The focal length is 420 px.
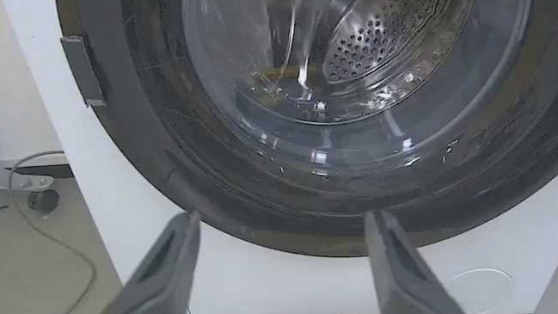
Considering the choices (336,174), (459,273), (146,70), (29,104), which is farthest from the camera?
(29,104)

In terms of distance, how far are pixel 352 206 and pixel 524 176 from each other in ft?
0.589

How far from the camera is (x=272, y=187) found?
0.461 meters

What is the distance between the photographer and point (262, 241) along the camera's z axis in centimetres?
47.7

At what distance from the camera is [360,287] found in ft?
1.894

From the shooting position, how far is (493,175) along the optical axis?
0.428m

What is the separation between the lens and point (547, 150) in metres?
0.403

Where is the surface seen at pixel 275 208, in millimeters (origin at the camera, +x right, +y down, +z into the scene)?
(-6, 59, 466)

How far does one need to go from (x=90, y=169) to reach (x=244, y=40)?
22.2cm

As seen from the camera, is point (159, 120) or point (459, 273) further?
point (459, 273)

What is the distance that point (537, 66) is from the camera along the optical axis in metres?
0.382

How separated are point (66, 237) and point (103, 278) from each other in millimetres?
185

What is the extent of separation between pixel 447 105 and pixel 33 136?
99.5cm

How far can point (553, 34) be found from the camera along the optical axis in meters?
0.366

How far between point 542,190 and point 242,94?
37.5cm

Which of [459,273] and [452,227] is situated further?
[459,273]

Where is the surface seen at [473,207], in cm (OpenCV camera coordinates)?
(20.9, 5.5, 44.3)

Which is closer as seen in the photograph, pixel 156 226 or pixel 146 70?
pixel 146 70

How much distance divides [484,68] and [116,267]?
0.506 metres

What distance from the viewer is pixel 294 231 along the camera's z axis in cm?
47.3

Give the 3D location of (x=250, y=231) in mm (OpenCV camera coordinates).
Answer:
(-34, 86, 471)

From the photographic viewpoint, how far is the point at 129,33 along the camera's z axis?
0.374 meters

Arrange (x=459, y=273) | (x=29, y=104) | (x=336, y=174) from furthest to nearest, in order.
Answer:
(x=29, y=104)
(x=459, y=273)
(x=336, y=174)
